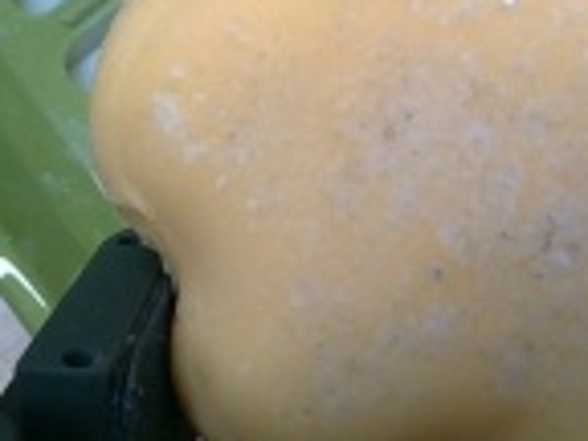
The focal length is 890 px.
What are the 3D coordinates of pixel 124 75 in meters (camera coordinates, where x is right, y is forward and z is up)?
(-0.015, 0.080, 0.013)

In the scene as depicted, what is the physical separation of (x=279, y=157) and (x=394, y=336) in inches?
0.72

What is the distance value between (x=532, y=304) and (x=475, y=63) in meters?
0.021

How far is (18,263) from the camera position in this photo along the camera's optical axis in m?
0.134

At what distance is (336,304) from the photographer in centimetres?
7.5

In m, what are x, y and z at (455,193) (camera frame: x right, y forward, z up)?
(0.014, 0.075, 0.002)

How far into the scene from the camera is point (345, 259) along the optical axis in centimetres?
7.6

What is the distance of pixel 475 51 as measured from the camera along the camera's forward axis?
7.5 centimetres

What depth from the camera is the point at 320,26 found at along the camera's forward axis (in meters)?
0.077

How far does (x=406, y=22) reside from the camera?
0.076 meters

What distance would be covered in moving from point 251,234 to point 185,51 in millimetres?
17

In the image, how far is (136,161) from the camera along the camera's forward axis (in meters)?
0.080

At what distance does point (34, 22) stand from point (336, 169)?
109mm

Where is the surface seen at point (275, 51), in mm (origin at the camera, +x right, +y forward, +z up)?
(-1, 78, 15)

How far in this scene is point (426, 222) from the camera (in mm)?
75

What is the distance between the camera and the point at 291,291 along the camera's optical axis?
0.250 ft

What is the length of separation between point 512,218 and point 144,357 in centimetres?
3.4
